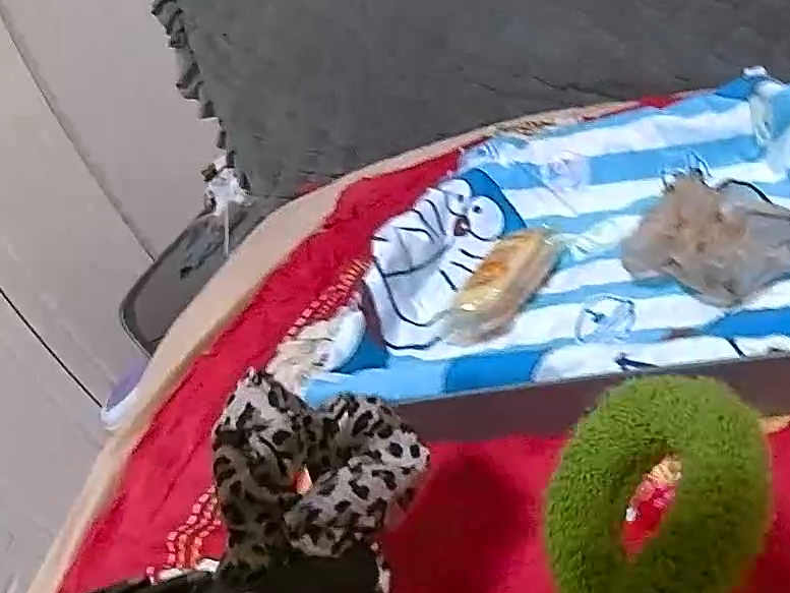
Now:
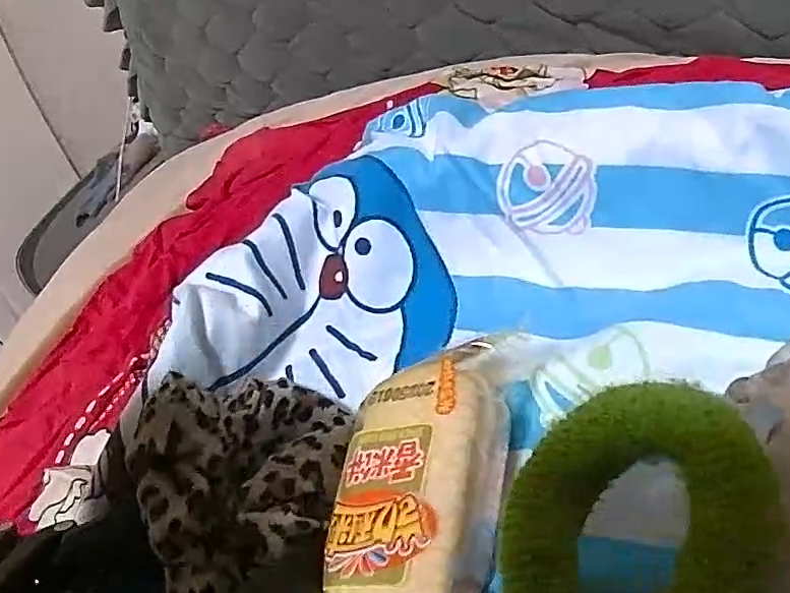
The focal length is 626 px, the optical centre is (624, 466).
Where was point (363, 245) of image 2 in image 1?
[477, 209]
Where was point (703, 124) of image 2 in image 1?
[631, 130]
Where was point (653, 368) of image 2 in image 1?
[622, 234]
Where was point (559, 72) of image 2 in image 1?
[561, 120]
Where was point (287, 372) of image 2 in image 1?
[441, 270]
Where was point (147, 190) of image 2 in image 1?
[274, 226]
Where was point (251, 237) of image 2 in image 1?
[414, 210]
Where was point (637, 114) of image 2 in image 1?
[601, 131]
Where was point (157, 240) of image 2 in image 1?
[307, 247]
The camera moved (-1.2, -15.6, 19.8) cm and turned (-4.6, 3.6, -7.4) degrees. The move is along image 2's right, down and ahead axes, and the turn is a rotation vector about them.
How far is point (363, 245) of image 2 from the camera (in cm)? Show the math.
Match in image 1: (477, 209)
Lens distortion: too large to triangulate
Depth ≈ 20.7 cm
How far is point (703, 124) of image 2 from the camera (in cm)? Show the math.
Match in image 1: (631, 130)
Lens distortion: too large to triangulate
Depth ≈ 17.7 cm
